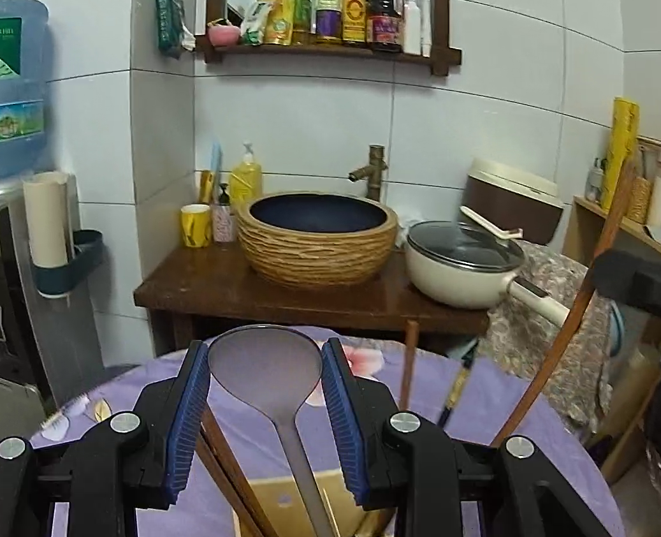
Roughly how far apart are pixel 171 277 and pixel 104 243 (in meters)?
0.18

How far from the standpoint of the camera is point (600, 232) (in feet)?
3.90

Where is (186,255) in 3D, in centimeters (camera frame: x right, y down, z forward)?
(-38.2, -3.3, 99.1)

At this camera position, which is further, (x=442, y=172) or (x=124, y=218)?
(x=442, y=172)

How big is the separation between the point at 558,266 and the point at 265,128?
0.88 metres

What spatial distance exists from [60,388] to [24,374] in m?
0.11

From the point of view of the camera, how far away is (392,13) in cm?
86.2

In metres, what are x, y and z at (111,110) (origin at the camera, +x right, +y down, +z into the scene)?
(-0.455, -0.338, 0.686)

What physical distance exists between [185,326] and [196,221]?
321 mm

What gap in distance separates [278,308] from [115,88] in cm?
58.4

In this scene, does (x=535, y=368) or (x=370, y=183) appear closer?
(x=535, y=368)

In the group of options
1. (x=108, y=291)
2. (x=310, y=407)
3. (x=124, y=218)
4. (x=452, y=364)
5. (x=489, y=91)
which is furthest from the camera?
(x=489, y=91)

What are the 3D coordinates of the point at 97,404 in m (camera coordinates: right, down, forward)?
(-0.317, 0.198, 0.453)

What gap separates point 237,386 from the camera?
12.0 cm

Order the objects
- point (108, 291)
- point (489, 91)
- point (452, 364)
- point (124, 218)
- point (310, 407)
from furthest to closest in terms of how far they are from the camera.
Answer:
1. point (489, 91)
2. point (108, 291)
3. point (124, 218)
4. point (452, 364)
5. point (310, 407)

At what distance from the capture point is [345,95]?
106.1 centimetres

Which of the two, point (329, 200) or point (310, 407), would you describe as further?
point (329, 200)

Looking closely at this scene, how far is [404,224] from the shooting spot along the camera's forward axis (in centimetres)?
118.1

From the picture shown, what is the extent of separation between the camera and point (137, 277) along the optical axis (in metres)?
0.85

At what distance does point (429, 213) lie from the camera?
3.941 ft

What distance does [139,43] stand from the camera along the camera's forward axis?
66.5cm

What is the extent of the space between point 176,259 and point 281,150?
447 millimetres

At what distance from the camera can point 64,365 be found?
2.471 feet
